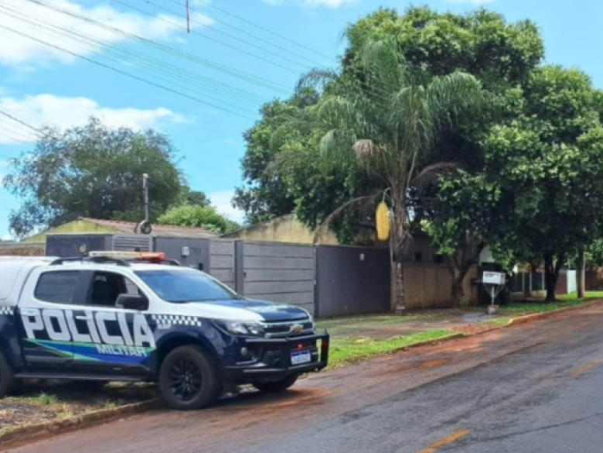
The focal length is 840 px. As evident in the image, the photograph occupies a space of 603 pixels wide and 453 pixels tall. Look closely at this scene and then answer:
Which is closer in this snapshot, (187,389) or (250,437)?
(250,437)

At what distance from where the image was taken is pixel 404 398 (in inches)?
416

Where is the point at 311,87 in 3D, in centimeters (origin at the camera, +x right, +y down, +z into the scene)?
(33, -433, 2622)

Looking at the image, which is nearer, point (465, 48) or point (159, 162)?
point (465, 48)

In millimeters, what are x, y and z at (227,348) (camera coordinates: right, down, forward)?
(-910, 1495, 10315)

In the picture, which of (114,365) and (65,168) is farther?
(65,168)

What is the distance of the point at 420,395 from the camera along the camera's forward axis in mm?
10752

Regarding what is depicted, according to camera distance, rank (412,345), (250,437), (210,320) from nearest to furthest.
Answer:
(250,437), (210,320), (412,345)

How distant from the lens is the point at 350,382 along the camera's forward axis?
40.6ft

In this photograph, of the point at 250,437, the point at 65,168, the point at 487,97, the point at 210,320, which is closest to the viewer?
the point at 250,437

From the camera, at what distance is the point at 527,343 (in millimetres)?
17562

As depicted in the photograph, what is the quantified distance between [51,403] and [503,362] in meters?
7.42

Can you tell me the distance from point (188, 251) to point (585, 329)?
9.92 metres

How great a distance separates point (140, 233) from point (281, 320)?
40.4 feet

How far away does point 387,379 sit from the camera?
41.0ft

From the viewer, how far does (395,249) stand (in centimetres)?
2686

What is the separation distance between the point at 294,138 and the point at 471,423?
2268 centimetres

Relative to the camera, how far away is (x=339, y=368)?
14372 millimetres

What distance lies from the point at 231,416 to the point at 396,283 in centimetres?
1757

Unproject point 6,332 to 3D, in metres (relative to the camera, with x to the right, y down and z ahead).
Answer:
(-3.99, 1.43, 11.29)

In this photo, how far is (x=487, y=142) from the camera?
26351 mm

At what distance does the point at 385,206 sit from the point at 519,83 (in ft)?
24.3

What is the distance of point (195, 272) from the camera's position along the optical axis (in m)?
12.2
